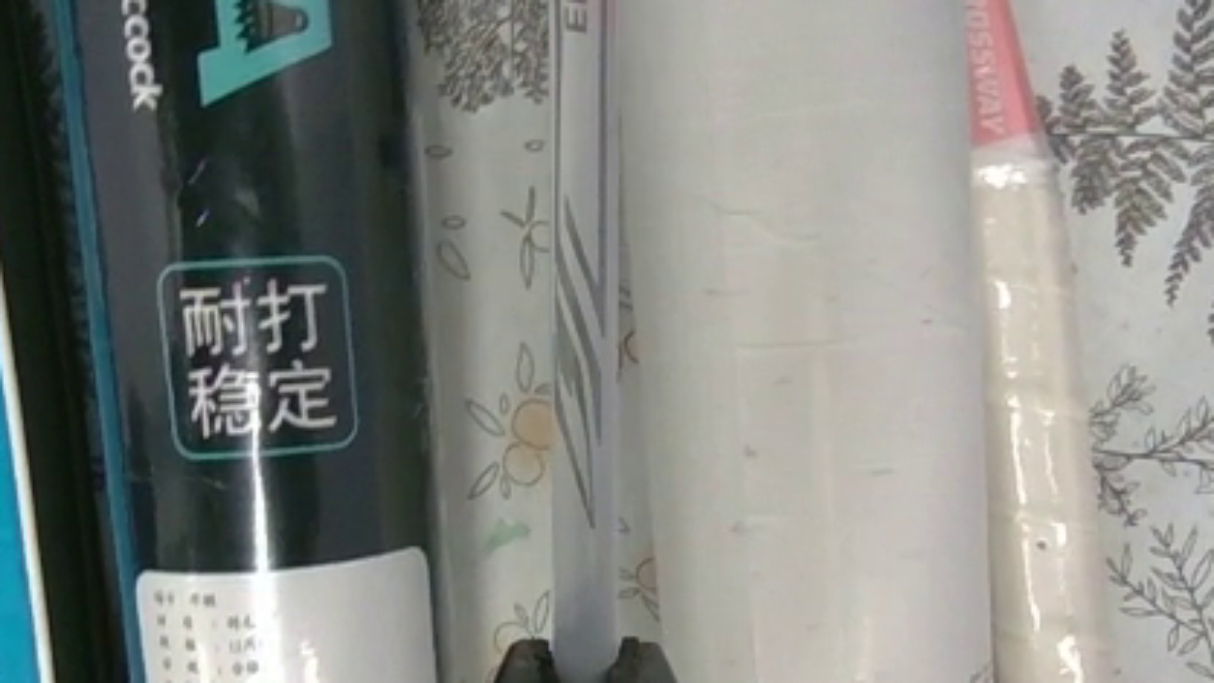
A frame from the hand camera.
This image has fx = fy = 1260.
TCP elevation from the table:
12.3 centimetres
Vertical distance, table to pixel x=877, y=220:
5.2 centimetres
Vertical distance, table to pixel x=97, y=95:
3.9 centimetres
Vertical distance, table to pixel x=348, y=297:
3.9 centimetres
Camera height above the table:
26.9 centimetres
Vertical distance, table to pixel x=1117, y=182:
0.0 centimetres
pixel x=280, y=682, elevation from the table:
4.1 centimetres
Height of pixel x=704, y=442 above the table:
4.4 centimetres
